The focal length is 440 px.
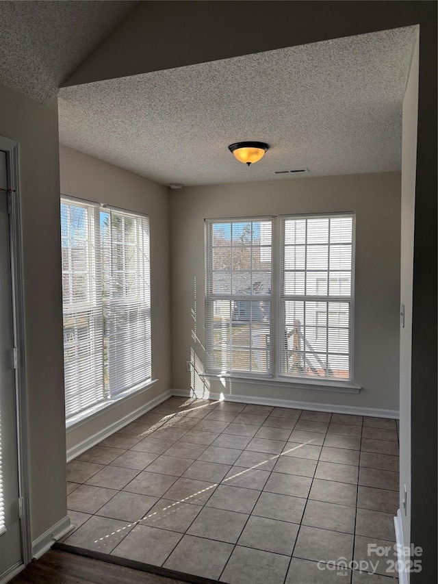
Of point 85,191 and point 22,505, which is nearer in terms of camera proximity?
point 22,505

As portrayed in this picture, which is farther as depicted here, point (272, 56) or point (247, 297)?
point (247, 297)

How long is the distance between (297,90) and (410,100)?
0.61m

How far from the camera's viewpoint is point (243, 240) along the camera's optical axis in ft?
16.7

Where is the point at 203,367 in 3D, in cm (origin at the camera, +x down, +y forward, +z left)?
(92, 536, 19)

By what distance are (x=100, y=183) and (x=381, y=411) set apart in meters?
3.68

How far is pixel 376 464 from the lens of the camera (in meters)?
3.57

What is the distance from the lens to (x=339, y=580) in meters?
2.26

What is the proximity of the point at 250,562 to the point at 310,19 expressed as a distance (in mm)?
2735

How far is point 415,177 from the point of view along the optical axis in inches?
74.8

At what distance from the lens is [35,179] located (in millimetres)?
2447

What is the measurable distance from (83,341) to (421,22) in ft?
10.5

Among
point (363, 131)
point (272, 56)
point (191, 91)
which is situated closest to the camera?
point (272, 56)

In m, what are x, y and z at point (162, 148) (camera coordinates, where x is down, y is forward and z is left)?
(-1.19, 3.61, 0.47)

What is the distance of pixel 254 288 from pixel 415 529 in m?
3.39

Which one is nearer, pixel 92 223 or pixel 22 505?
pixel 22 505

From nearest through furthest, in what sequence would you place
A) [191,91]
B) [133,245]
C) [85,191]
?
[191,91] → [85,191] → [133,245]

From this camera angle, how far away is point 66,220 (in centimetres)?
358

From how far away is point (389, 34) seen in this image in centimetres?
186

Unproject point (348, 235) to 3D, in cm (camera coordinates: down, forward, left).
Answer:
(-60, 471, -139)

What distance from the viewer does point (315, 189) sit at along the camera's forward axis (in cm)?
477

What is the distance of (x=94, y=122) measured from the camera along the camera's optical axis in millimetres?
2994

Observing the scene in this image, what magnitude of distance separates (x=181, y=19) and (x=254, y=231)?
119 inches
